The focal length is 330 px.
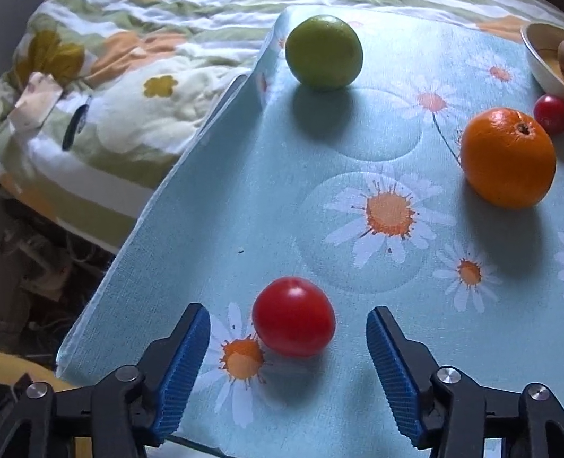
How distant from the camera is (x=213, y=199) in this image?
0.529 feet

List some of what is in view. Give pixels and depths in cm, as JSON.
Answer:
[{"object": "red tomato", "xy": [294, 322], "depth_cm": 11.6}, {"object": "flowered quilt", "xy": [120, 62], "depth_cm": 62.9}]

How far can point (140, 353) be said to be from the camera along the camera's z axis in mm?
112

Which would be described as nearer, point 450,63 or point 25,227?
point 450,63

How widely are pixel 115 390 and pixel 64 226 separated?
25.91 inches

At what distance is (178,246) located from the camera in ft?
0.446

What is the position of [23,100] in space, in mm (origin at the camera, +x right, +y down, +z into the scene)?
(-587, -288, 521)

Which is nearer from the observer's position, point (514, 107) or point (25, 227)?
point (514, 107)

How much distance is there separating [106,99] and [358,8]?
624mm

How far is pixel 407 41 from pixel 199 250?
10.01 inches

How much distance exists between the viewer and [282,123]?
20.3cm

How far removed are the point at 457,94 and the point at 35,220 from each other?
1.104 meters

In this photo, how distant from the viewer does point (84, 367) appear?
8.9cm

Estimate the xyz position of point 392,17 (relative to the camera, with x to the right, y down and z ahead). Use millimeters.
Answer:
(114, -221, 274)

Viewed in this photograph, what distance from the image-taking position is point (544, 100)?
16.6 cm

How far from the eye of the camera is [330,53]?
183 millimetres

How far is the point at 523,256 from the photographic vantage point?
13.8 centimetres

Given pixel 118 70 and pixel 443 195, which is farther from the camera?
pixel 118 70
